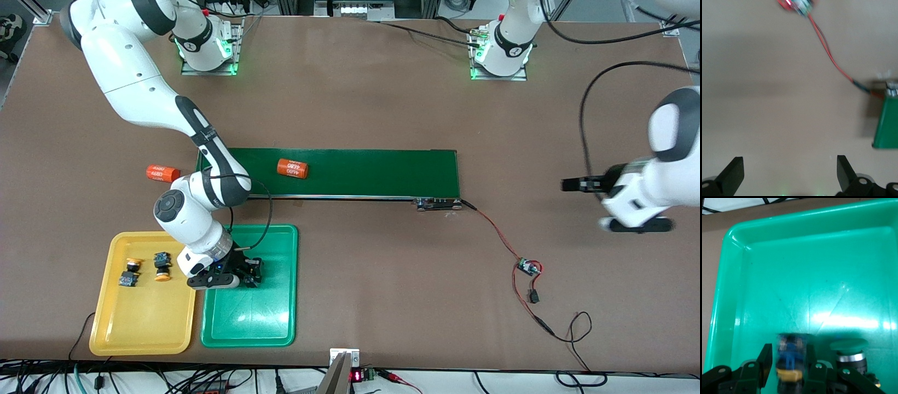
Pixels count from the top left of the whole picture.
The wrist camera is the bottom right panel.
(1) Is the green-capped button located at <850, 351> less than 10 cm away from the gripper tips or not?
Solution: yes
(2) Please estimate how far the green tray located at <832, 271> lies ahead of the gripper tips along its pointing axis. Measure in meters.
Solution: 0.047 m
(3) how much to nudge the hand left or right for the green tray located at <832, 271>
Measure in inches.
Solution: 2.1 in to the right
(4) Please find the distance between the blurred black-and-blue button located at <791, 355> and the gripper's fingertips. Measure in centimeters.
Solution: 2.7 cm
